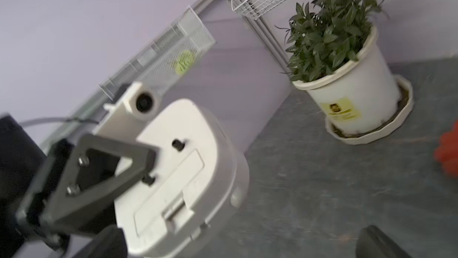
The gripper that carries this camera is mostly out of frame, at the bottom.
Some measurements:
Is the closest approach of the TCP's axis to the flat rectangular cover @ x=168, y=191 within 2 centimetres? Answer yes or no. No.
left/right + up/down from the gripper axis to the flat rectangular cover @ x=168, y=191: Left: 4.3 centimetres, down: 2.3 centimetres.
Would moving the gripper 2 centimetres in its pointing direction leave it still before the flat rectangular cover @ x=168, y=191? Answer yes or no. Yes.
